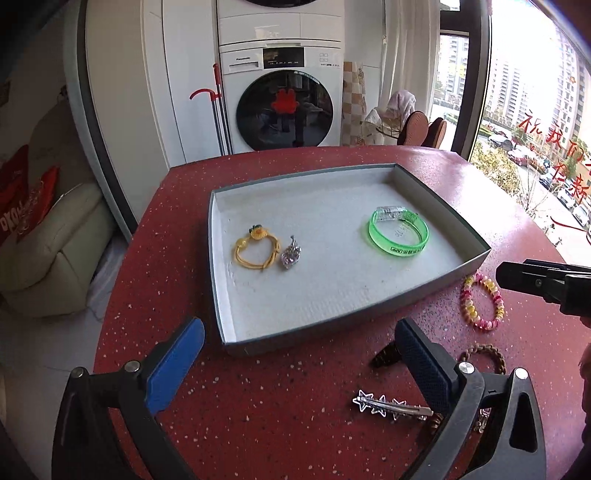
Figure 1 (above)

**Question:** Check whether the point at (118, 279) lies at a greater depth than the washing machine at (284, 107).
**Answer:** No

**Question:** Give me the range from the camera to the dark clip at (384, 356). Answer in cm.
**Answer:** About 15.6 centimetres

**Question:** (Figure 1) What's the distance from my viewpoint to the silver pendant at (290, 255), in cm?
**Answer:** About 23.6 centimetres

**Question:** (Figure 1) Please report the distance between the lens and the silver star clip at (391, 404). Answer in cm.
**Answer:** About 13.1 centimetres

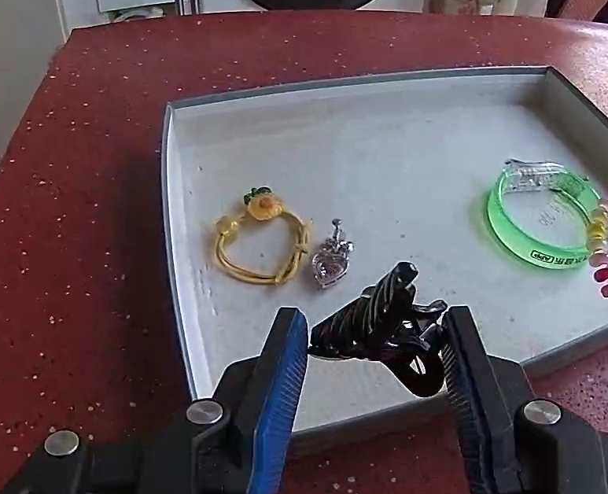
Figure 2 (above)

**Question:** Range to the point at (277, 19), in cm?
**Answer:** About 44.2 centimetres

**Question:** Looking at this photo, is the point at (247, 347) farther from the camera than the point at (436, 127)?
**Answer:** No

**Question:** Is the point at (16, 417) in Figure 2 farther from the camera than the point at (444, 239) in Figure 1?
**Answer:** No

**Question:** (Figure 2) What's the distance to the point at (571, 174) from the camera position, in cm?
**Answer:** About 27.3 centimetres

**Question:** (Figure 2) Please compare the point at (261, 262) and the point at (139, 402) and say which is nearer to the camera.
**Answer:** The point at (139, 402)

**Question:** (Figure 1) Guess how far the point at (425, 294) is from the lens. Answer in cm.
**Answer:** About 19.2 centimetres

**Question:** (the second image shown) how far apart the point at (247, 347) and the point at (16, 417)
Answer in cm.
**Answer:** About 12.4 centimetres

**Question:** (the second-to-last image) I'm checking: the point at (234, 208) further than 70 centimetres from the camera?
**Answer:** No

